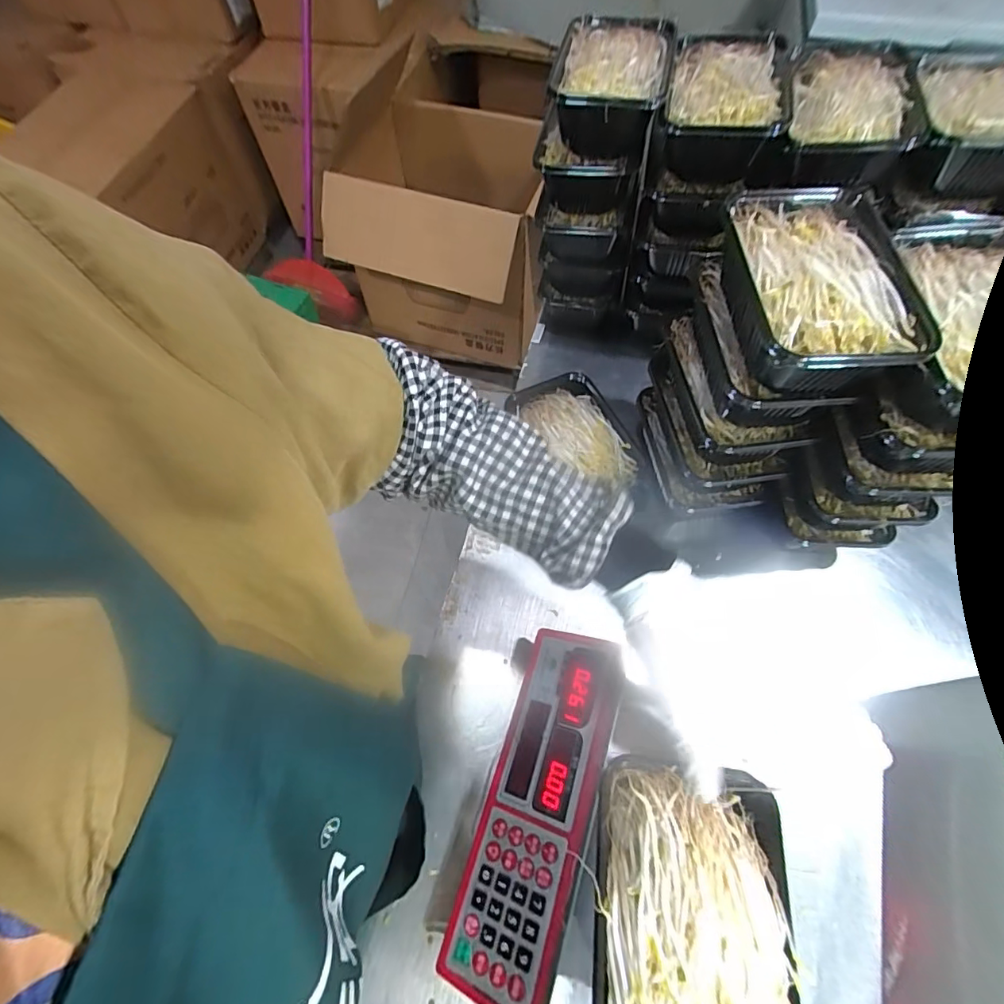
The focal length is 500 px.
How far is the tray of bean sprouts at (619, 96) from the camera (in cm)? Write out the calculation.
Edge pixels: (612, 17), (612, 159)
Actual size ~ 15.5 cm
Apparent size = 159 - 17 = 142 px
Depth = focal length * actual size / apparent size = 500 * 15.5 / 142 = 54.6 cm
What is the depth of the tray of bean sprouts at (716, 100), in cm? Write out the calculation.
Edge pixels: (723, 34), (723, 186)
Actual size ~ 15.6 cm
Apparent size = 186 - 34 = 152 px
Depth = focal length * actual size / apparent size = 500 * 15.6 / 152 = 51.3 cm
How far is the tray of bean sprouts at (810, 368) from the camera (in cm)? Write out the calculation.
Edge pixels: (725, 295), (921, 296)
Actual size ~ 15.7 cm
Apparent size = sqrt((921 - 725)**2 + (296 - 295)**2) = 196 px
Depth = focal length * actual size / apparent size = 500 * 15.7 / 196 = 40.1 cm
